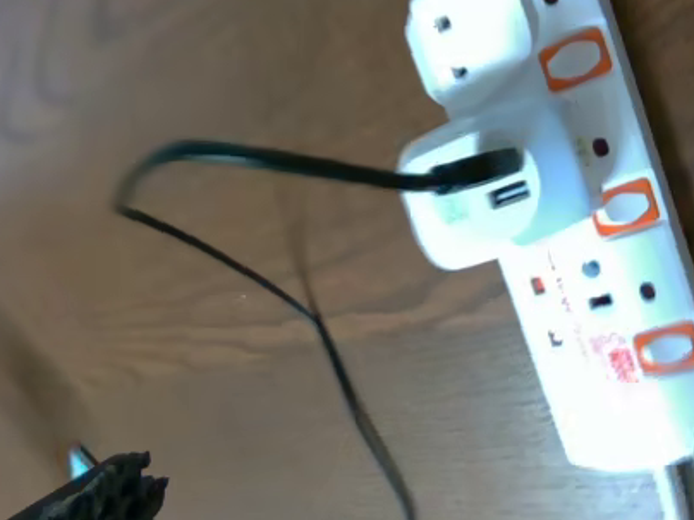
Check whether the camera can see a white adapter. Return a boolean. true
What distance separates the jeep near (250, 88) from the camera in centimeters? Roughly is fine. not in the image
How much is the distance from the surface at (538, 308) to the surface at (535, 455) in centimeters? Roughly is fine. 9
